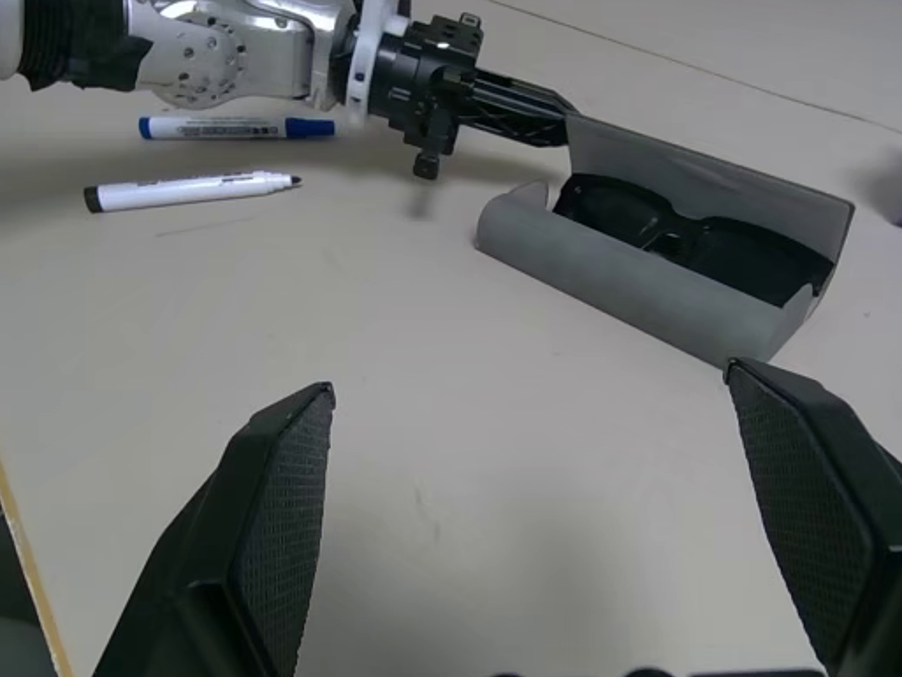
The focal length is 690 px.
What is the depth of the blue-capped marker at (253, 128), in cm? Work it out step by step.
True span ≈ 12.0 cm
Endpoints: (139, 128), (334, 128)
Apparent span = 334 - 139 = 195 px
Depth = focal length * true span / apparent span = 690 * 12.0 / 195 = 42.5 cm
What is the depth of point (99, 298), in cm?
31.0
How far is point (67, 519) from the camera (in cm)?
22.1
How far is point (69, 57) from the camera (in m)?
0.288
